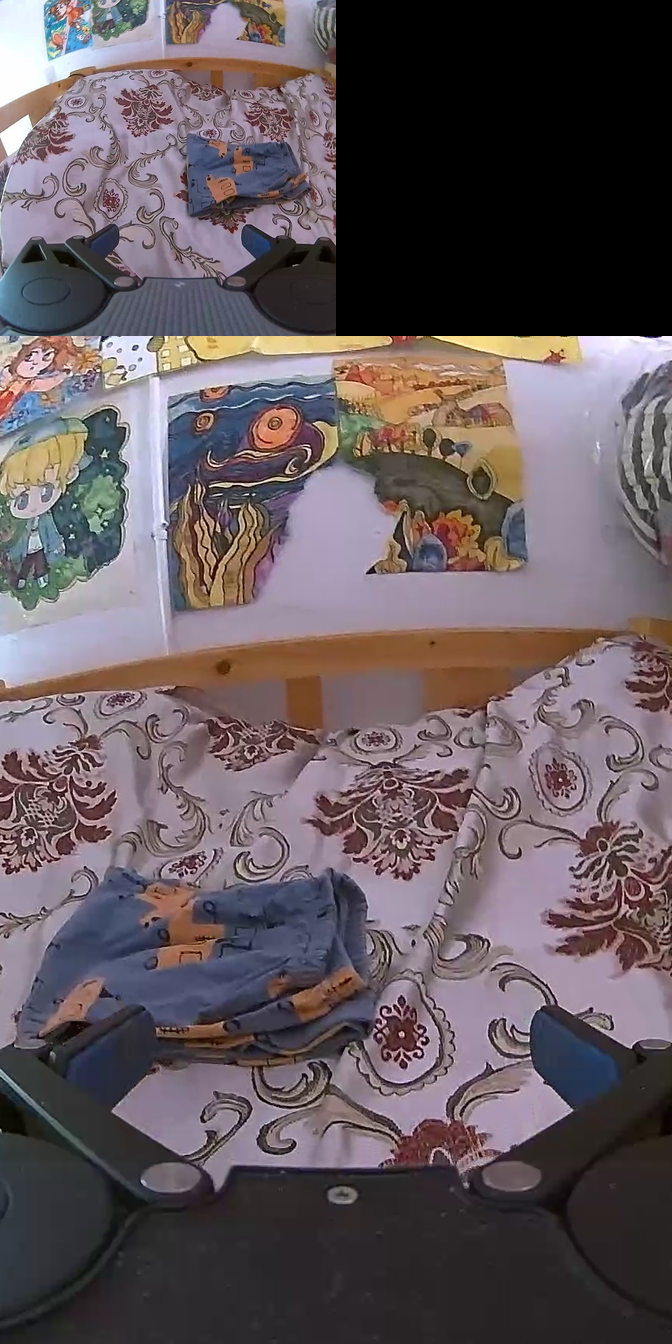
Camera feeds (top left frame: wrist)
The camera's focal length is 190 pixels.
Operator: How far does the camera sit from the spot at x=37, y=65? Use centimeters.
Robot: Around 68.0 centimeters.
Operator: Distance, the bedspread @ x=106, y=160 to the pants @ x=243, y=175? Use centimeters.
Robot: Around 24.3 centimeters.
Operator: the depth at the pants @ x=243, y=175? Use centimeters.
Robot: Around 30.9 centimeters.
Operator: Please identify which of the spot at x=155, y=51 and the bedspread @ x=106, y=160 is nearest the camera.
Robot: The bedspread @ x=106, y=160.
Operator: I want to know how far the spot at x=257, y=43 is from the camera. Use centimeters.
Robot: Around 62.8 centimeters.
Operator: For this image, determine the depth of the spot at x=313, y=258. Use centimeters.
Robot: Around 5.7 centimeters.
